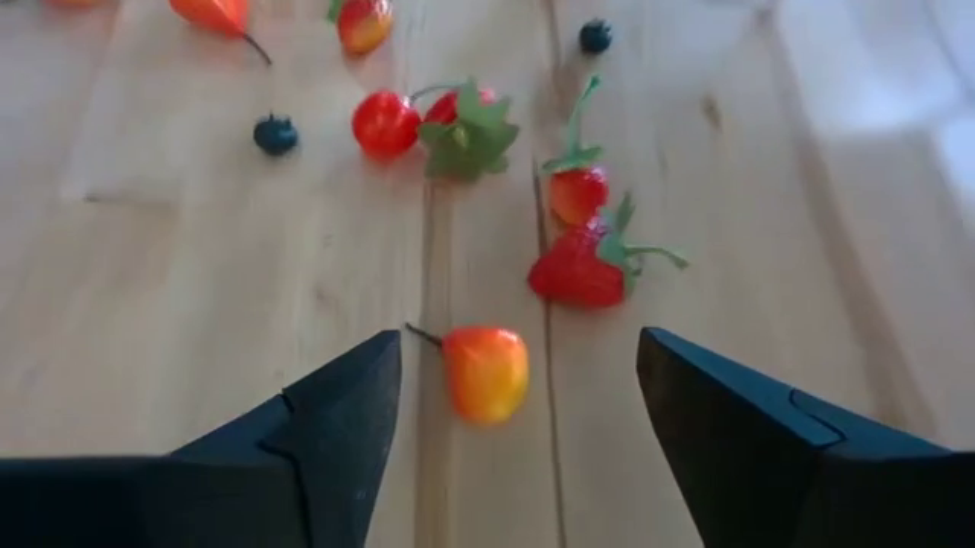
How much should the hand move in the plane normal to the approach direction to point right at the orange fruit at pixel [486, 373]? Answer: left: 0.009 m / down: 0.022 m
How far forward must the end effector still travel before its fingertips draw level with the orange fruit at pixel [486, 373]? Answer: approx. 0.028 m
